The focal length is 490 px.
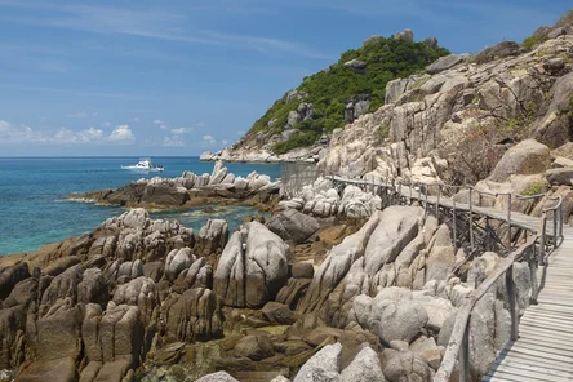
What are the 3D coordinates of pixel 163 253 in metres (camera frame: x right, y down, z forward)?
(-6.71, 3.41, 26.03)

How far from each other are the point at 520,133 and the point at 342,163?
2899 centimetres

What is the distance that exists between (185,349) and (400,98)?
53.6 meters

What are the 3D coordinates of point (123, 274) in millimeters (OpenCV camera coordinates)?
(-7172, 3658, 20914)

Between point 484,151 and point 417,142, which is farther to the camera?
point 417,142

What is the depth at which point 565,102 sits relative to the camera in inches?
1248

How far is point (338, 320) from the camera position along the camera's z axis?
1751cm

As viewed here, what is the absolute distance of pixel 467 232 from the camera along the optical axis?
1028 inches

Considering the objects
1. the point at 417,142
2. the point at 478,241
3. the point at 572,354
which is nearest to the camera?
the point at 572,354

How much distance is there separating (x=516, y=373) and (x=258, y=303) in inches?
540

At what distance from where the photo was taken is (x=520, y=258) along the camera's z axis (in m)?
9.78

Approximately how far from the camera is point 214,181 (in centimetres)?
6269

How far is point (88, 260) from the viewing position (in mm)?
23881

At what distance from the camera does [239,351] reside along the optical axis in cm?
1515

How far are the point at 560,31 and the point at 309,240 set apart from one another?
127ft

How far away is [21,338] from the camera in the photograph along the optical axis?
588 inches

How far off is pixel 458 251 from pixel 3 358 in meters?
18.9

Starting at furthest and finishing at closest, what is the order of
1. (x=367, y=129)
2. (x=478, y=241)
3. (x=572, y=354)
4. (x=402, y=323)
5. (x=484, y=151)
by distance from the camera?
1. (x=367, y=129)
2. (x=484, y=151)
3. (x=478, y=241)
4. (x=402, y=323)
5. (x=572, y=354)

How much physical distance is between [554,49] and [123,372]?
45.9 metres

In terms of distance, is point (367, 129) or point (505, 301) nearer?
point (505, 301)

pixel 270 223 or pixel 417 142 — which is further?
pixel 417 142

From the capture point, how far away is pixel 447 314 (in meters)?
14.3

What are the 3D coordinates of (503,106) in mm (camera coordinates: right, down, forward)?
(18187, -7062, 41846)
